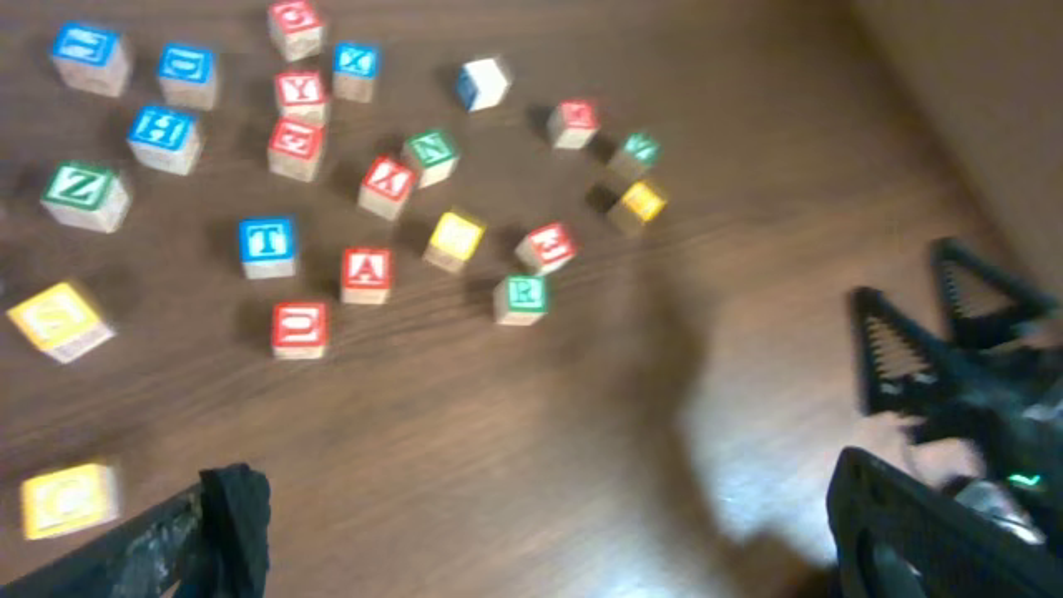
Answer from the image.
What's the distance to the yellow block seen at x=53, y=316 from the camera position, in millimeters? 301 millimeters
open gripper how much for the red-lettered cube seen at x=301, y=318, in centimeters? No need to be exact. 3 centimeters
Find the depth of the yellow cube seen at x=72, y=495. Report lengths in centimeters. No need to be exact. 28 centimeters
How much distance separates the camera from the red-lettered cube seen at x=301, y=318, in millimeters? 349 millimeters
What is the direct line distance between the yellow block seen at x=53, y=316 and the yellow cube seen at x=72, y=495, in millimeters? 100 millimeters
